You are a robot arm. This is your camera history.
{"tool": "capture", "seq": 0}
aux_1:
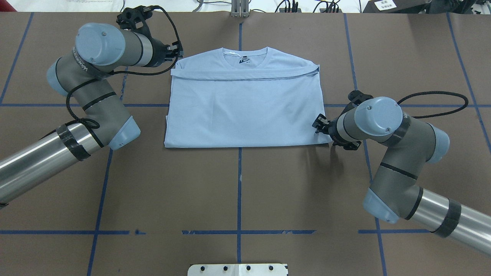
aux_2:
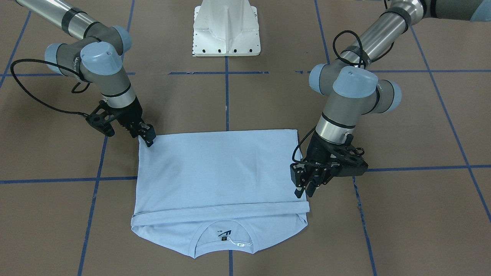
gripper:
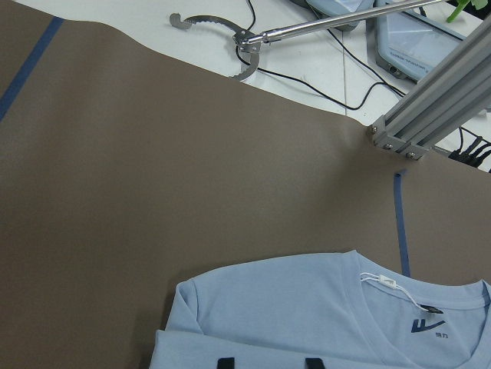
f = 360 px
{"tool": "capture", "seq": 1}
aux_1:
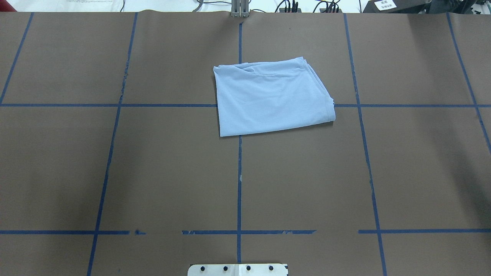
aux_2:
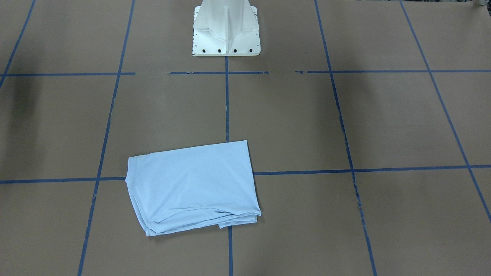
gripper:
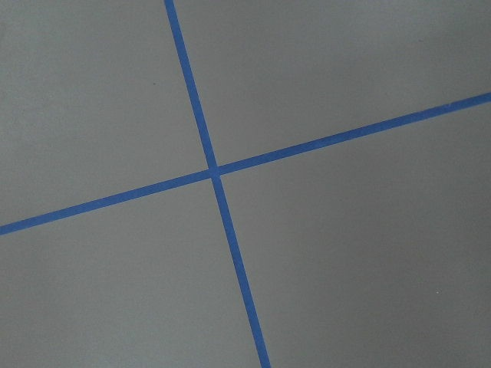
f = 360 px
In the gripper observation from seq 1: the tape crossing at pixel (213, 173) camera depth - 16 inches
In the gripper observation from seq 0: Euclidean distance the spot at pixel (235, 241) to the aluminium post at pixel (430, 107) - 10 inches
